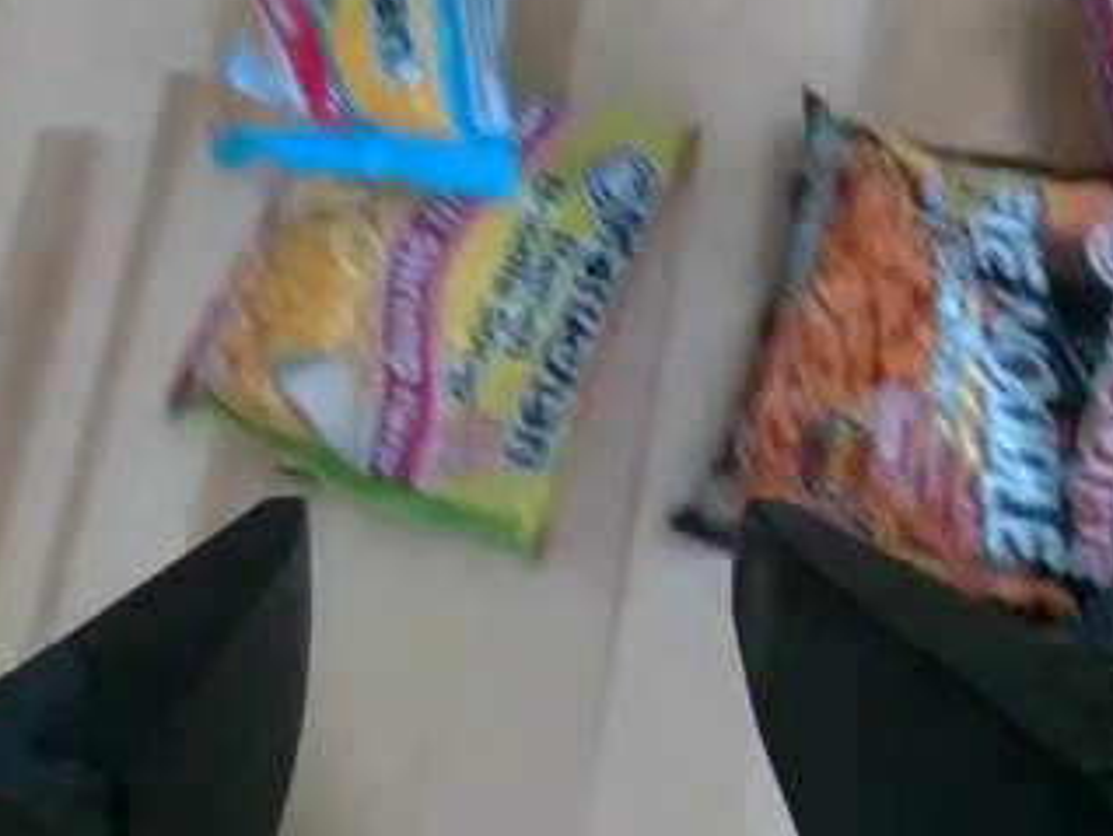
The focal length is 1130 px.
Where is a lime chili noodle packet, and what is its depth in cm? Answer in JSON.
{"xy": [414, 309], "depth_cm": 31.3}
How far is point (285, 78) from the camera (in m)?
0.294
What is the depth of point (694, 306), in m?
0.338
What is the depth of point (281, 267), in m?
0.320
